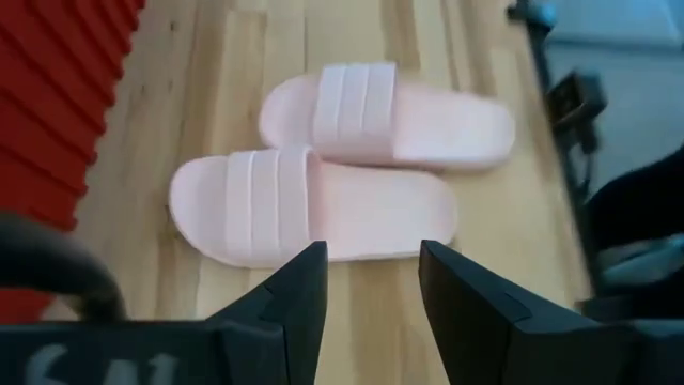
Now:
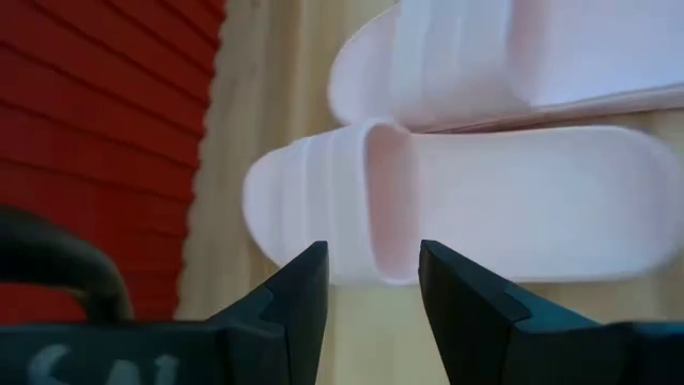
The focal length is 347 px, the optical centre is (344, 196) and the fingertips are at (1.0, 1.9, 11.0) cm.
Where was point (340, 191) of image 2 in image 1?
[285, 195]
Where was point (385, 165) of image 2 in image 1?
[310, 180]
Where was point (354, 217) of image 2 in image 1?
[297, 214]
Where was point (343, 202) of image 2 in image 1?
[288, 203]
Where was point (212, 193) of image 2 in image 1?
[107, 187]
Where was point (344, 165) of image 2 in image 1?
[289, 176]
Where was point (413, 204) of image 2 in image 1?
[324, 209]
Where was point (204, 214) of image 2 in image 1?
[97, 206]
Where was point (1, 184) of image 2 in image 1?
out of view
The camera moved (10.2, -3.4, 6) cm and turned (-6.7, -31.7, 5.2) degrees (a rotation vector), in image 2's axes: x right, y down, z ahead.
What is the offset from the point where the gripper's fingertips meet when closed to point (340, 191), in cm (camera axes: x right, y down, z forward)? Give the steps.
Match in image 1: (285, 195)
Lens distortion: small
Without the rotation = (285, 195) rotated by (6.7, 31.7, -5.2) degrees = (483, 148)
Parallax in x = 483 − 340 = 143 px
Pixels from centre = 483 − 344 = 139 px
Depth = (focal length × move right − pixels from centre × move ahead) / parallax = (347 × 10.2 − 139 × 6) / 143 = (3539.4 − 834) / 143 = 2705.4 / 143 = 18.9 cm
Right of the camera = (x − centre x) × depth / focal length = (340 − 344) × 18.9 / 347 = -0.2 cm
Down from the camera = (y − centre y) × depth / focal length = (191 − 196) × 18.9 / 347 = -0.3 cm
From the fingertips = (right, down, depth) − fingertips = (-0.2, -0.3, 18.9) − (1.0, 1.9, 11.0) = (-1.2, -2.2, 7.9) cm
Between the fingers? no
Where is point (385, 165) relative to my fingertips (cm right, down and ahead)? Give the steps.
Match in image 1: (310, 180)
Lens distortion: small
Without the rotation = (310, 180) rotated by (6.7, 31.7, -5.2) degrees = (511, 128)
Parallax in x = 511 − 385 = 126 px
Pixels from centre = 511 − 344 = 167 px
Depth = (focal length × move right − pixels from centre × move ahead) / parallax = (347 × 10.2 − 167 × 6) / 126 = (3539.4 − 1002) / 126 = 2537.4 / 126 = 20.1 cm
Right of the camera = (x − centre x) × depth / focal length = (385 − 344) × 20.1 / 347 = 2.4 cm
Down from the camera = (y − centre y) × depth / focal length = (165 − 196) × 20.1 / 347 = -1.8 cm
From the fingertips = (right, down, depth) − fingertips = (2.4, -1.8, 20.1) − (1.0, 1.9, 11.0) = (1.4, -3.7, 9.1) cm
Between the fingers? no
